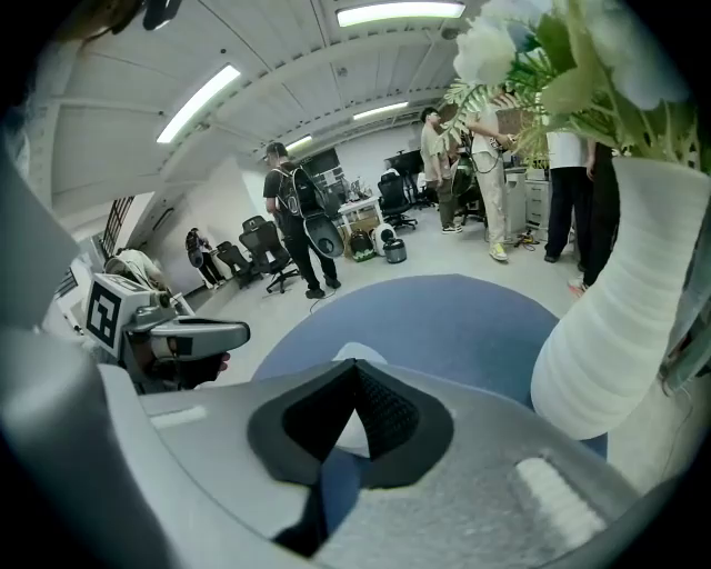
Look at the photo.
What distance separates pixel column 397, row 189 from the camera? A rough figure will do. about 2.9 m
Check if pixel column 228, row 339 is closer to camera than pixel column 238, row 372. yep
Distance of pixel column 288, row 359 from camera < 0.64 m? yep
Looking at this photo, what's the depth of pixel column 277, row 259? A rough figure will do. about 2.2 m
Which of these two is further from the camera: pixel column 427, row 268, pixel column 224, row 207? pixel column 224, row 207
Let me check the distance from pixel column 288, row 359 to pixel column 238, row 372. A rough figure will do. about 1.4 m
